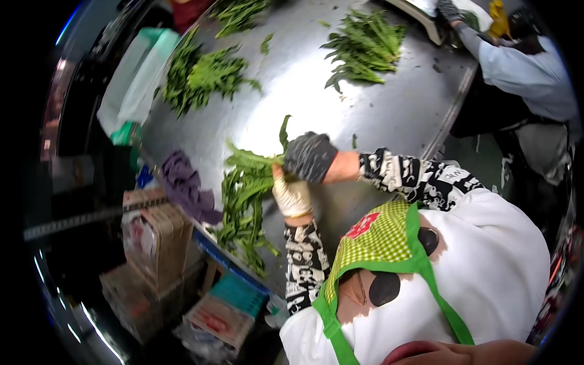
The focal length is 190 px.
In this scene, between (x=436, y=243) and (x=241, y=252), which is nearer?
(x=436, y=243)

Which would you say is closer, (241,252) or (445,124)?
(445,124)

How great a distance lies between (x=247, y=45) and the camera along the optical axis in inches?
18.96

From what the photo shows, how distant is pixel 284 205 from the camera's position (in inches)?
14.55

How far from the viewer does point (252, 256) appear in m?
0.550

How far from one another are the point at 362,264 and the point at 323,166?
17.1 centimetres

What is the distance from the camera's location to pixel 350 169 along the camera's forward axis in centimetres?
32.1

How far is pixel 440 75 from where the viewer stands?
1.303 feet

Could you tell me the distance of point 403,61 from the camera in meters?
0.414

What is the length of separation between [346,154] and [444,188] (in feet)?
0.617

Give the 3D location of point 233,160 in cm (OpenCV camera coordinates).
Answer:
(-15.4, -5.5, 39.5)

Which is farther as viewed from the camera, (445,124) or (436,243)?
(445,124)

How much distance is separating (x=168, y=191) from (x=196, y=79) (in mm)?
388

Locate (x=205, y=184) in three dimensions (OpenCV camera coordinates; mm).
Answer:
(-323, -2, 563)

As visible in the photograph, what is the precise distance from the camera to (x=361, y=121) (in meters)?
0.470

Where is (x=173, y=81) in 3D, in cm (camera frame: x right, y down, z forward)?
(-43.9, -35.3, 44.6)

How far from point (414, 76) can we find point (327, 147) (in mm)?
403

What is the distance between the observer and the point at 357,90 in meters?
0.462

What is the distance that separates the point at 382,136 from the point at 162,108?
78.8 centimetres

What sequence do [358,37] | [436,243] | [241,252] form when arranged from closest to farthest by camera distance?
[436,243]
[358,37]
[241,252]

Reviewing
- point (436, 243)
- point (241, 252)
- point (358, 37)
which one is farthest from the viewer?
point (241, 252)

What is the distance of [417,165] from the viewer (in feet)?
0.978

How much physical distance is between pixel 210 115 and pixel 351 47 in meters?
0.483
